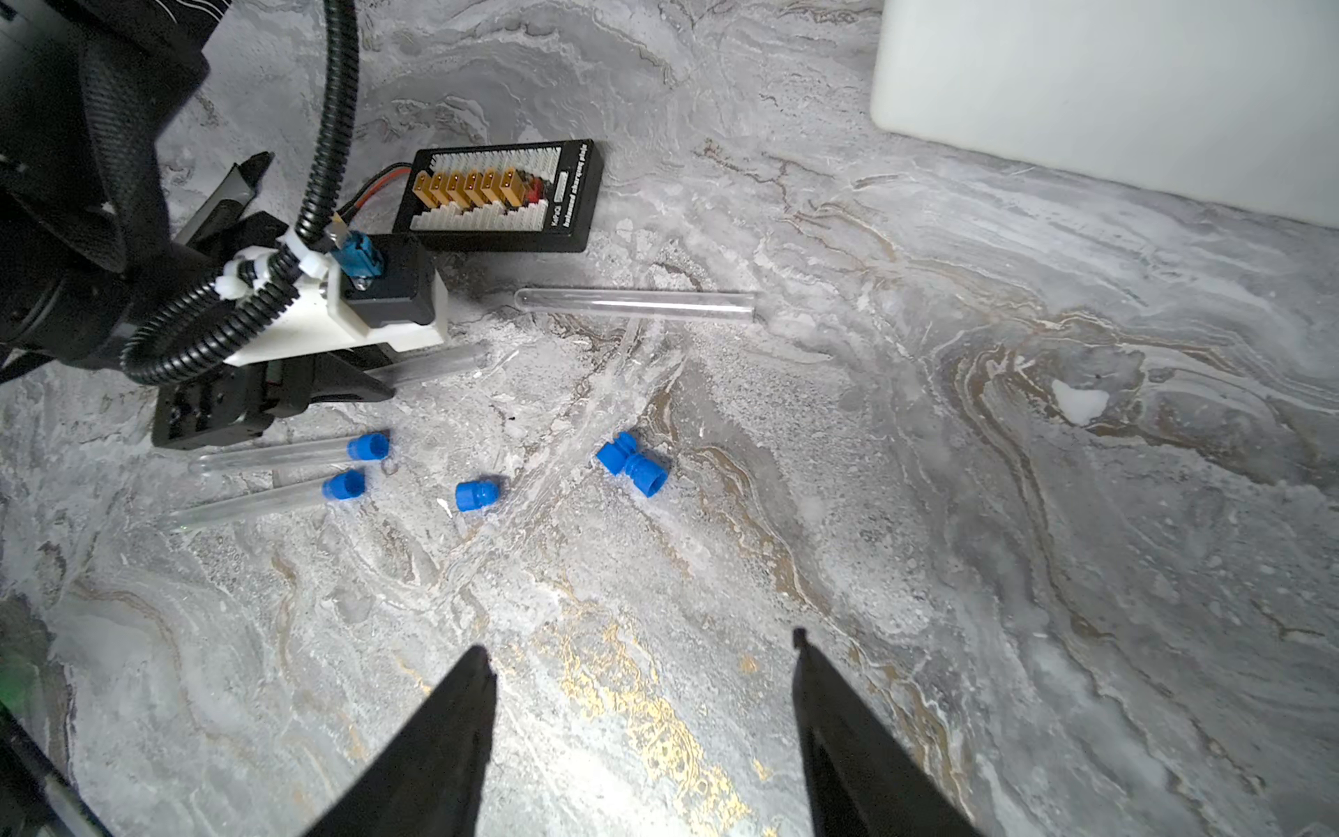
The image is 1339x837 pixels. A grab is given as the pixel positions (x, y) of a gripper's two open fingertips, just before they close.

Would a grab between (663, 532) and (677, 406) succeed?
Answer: No

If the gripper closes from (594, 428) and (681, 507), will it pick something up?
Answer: Yes

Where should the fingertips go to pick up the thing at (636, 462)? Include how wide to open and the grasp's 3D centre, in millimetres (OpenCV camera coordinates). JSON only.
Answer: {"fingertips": [[609, 497], [661, 437]], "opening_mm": 41, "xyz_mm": [-8, 29, 255]}

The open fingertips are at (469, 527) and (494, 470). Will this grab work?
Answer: Yes

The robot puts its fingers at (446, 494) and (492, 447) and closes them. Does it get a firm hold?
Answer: No

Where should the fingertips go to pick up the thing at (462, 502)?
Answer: [[464, 551], [497, 447]]

